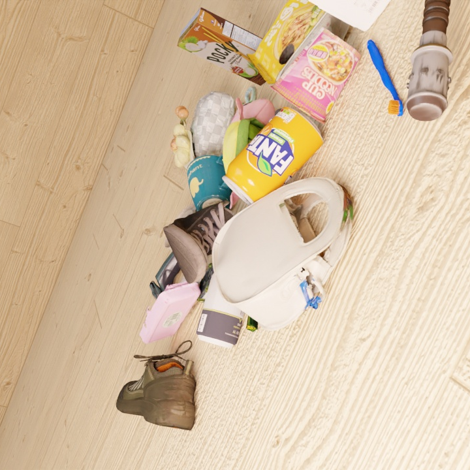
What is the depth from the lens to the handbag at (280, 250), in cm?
78.3
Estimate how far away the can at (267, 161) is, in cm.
86.7
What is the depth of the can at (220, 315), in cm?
91.7
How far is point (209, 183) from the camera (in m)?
1.086
